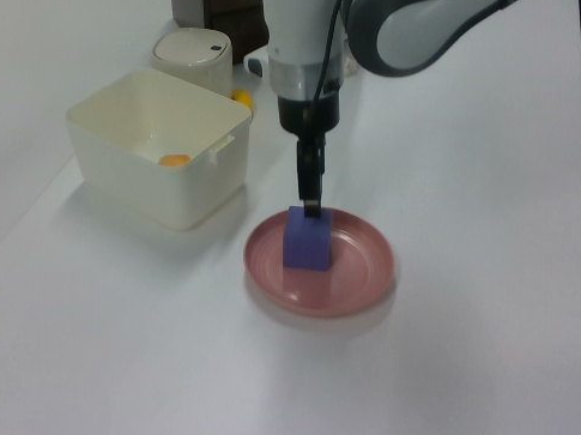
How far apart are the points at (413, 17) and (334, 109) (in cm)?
19.5
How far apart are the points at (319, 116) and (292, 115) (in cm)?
3.1
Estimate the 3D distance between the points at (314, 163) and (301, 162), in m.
0.01
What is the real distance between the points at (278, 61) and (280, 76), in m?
0.02
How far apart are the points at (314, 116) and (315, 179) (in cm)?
7.5
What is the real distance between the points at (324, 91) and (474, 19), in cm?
18.7
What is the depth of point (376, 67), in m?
0.74
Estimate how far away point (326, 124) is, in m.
0.87
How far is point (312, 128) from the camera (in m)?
0.87
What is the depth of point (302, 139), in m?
0.88
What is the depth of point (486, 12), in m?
0.72
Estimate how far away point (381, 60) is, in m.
0.73
